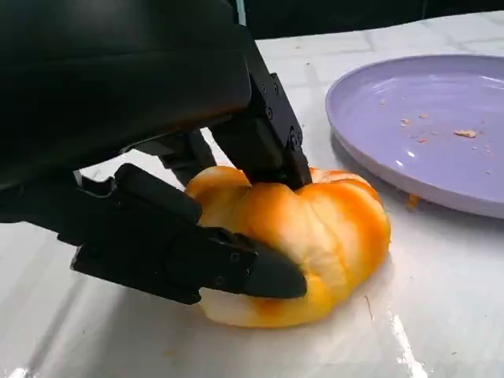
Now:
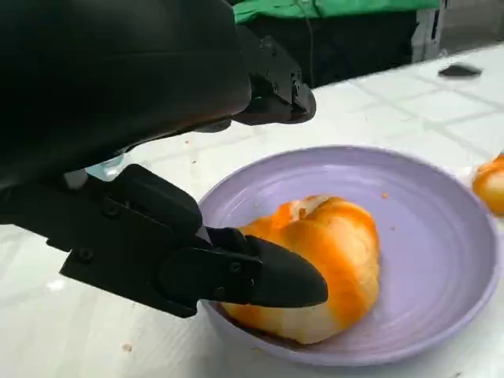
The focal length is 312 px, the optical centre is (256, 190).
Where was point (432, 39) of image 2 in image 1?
out of view
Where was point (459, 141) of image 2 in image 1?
out of view
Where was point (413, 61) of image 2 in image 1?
out of view
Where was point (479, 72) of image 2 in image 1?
out of view
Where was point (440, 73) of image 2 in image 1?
out of view
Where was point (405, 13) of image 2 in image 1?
out of view
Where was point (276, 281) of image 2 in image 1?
on the gripper
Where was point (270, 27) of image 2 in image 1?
out of view
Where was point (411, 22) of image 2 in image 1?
out of view
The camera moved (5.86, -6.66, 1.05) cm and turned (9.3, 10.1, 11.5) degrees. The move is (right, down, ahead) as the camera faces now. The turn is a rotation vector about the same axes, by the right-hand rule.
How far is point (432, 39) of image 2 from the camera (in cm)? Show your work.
In image 1: out of view, so can't triangulate
Estimated depth ≈ 79.8 cm
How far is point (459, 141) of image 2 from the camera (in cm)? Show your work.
In image 1: out of view, so can't triangulate
Estimated depth ≈ 32.5 cm
